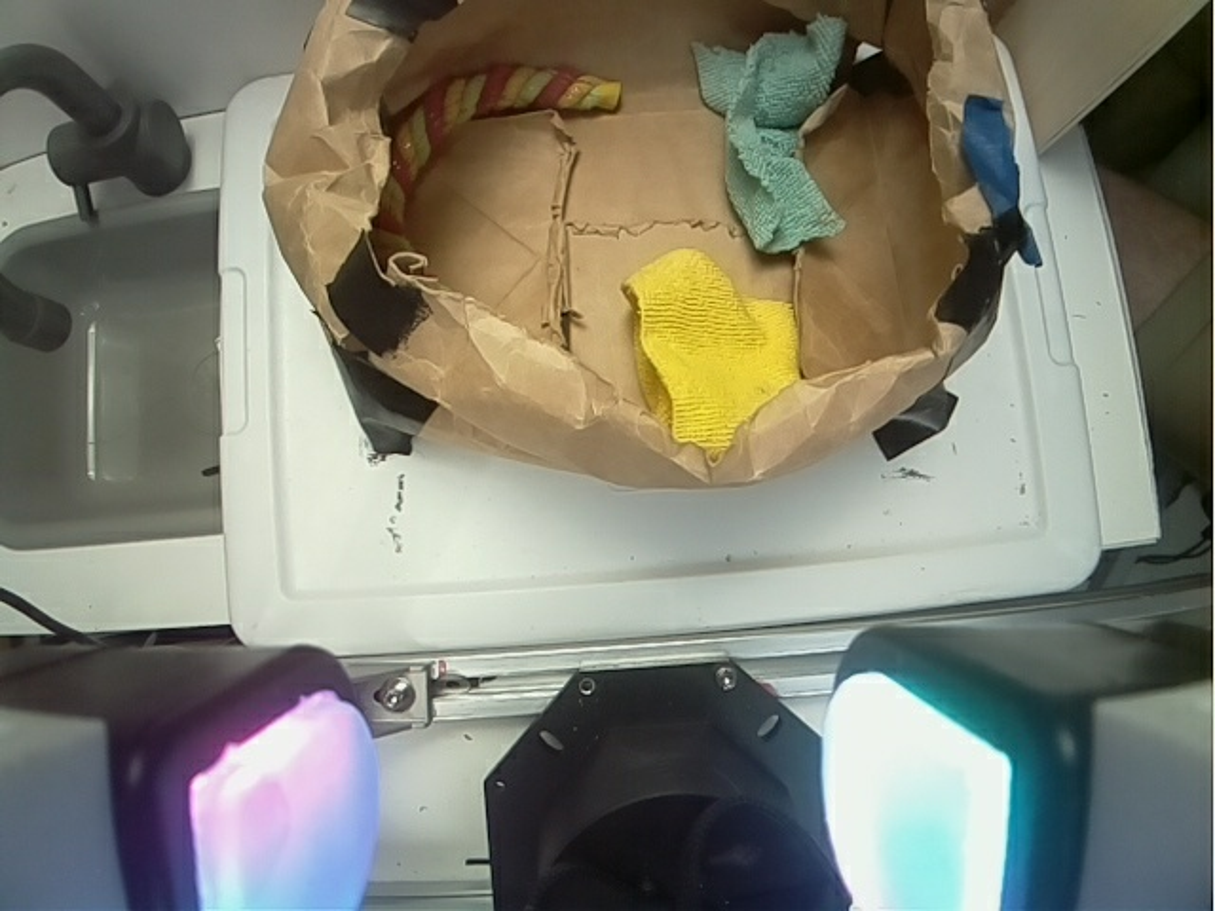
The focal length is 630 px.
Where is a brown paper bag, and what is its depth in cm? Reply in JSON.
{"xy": [887, 285], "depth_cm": 28.2}
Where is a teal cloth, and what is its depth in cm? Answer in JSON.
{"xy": [766, 90], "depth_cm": 26.9}
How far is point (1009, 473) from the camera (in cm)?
27.2
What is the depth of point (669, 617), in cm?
27.5
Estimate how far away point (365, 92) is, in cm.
20.1
